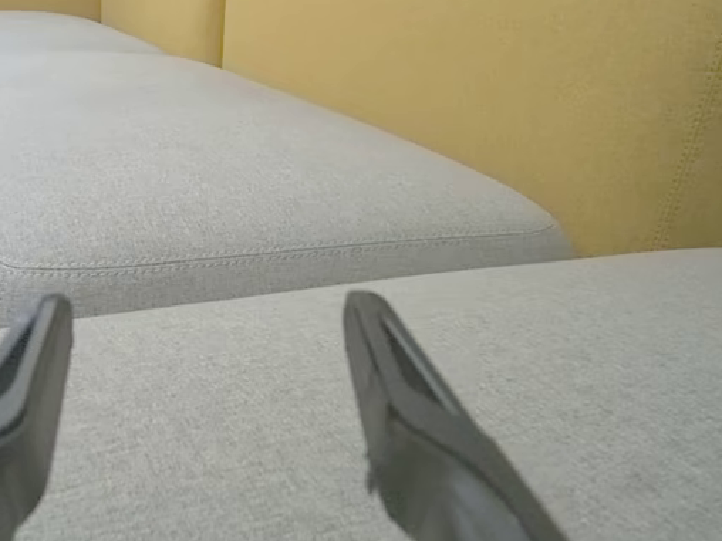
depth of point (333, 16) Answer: 112.9 cm
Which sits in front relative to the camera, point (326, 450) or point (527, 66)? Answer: point (326, 450)
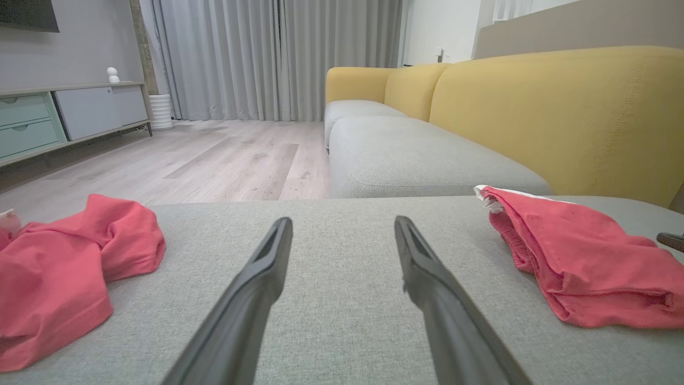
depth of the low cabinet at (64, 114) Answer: 157.6 cm
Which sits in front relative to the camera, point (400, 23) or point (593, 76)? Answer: point (593, 76)
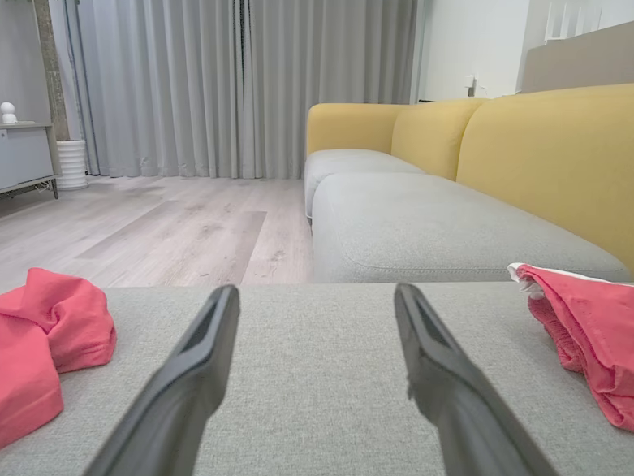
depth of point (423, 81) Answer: 325.4 cm
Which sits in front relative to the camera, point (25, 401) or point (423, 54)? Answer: point (25, 401)
